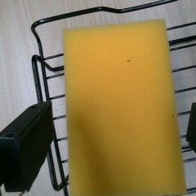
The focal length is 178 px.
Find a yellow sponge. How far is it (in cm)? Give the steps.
Location: (122, 107)
Edges: (66, 114), (175, 106)
Size in pixels = √((175 - 66)² + (114 - 106)²) = 109 px
True size ≈ 6.7 cm
Distance from the camera = focal length × true size / size in pixels = 178 × 6.7 / 109 = 10.9 cm
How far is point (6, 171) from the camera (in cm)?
6.4
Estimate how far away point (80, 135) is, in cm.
11.0
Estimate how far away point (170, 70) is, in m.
0.11
